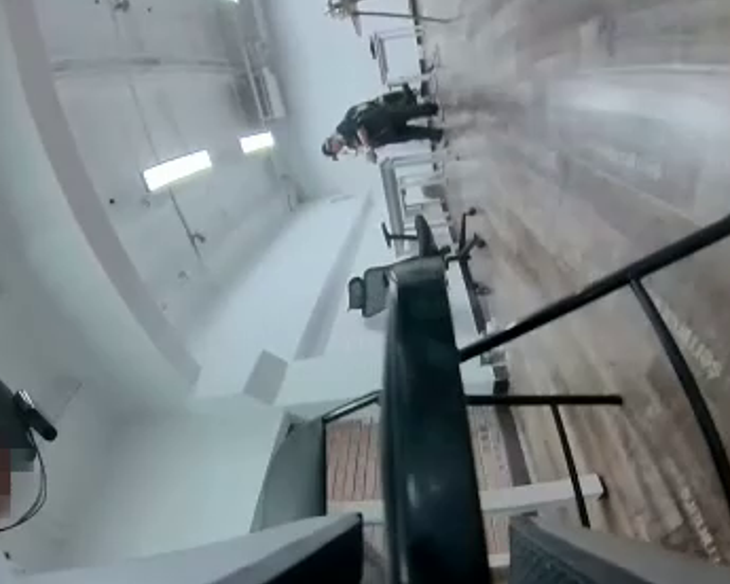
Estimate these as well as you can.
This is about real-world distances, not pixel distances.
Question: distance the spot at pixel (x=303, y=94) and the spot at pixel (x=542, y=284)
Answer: Estimated: 680.9 cm.

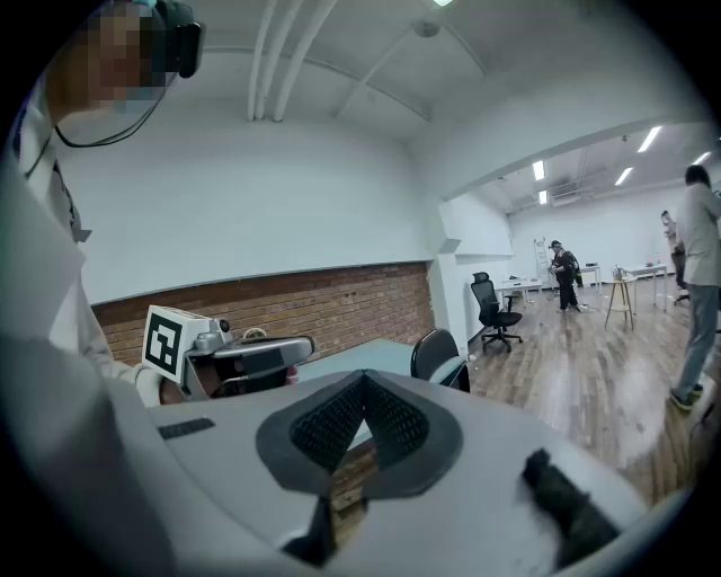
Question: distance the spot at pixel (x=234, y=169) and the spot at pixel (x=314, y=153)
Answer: Estimated: 67.2 cm.

